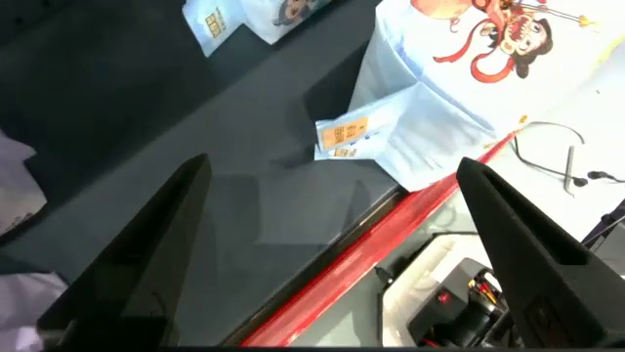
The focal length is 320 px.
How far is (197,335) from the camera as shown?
0.198 meters

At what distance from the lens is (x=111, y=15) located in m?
0.263

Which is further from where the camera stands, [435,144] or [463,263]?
[463,263]

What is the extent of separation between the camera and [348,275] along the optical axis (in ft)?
0.720

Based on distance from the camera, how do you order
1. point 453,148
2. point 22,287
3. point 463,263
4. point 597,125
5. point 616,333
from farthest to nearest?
point 597,125 > point 463,263 > point 22,287 > point 453,148 > point 616,333

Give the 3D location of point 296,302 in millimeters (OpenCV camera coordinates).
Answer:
(-9, 78, 205)

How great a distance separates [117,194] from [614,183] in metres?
1.548

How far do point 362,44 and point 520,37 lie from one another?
14.8 cm

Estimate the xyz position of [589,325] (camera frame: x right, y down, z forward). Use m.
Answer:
(0.058, 0.030, 0.065)

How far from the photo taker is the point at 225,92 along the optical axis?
24.2 centimetres

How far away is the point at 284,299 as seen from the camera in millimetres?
206

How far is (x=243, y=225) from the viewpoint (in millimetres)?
215

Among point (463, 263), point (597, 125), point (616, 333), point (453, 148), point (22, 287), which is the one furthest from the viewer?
point (597, 125)

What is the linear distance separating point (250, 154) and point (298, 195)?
0.149 feet

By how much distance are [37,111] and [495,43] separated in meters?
0.304

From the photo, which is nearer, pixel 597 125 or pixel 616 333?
pixel 616 333

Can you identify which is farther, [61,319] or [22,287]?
[22,287]

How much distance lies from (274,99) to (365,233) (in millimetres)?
118

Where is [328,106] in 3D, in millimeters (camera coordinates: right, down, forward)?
(14, -55, 235)

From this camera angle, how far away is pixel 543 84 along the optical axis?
116 millimetres

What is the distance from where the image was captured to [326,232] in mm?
212

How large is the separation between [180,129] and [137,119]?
0.115 ft

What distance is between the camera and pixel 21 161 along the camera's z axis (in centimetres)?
22.6
